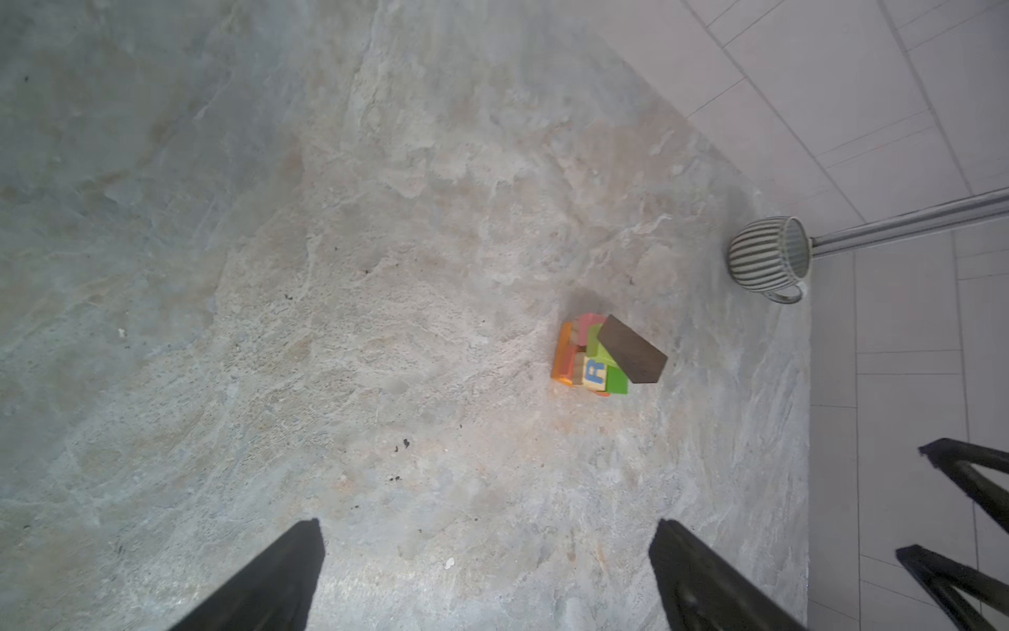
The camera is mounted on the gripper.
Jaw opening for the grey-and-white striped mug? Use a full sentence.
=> A gripper closing on the grey-and-white striped mug needs an opening of about 120 mm.
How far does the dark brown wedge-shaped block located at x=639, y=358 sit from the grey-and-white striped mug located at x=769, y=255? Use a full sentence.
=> Between the grey-and-white striped mug located at x=769, y=255 and the dark brown wedge-shaped block located at x=639, y=358, the distance is 337 mm.
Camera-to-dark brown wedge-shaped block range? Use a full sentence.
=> Measured from the camera, the dark brown wedge-shaped block is 346 mm away.
